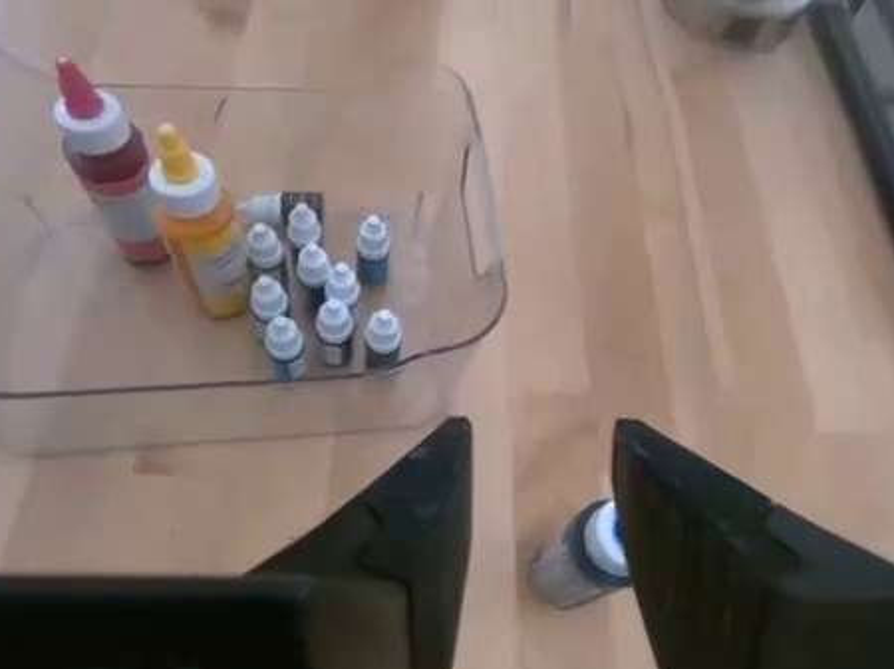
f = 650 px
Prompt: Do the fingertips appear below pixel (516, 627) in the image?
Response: no

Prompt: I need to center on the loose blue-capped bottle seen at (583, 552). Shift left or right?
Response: right

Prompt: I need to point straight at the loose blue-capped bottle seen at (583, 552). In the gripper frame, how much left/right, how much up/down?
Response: right by 0.026 meters; down by 0.101 meters

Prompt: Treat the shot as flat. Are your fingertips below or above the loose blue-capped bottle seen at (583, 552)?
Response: above

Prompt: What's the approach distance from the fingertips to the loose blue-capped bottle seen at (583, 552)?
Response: ~0.110 meters

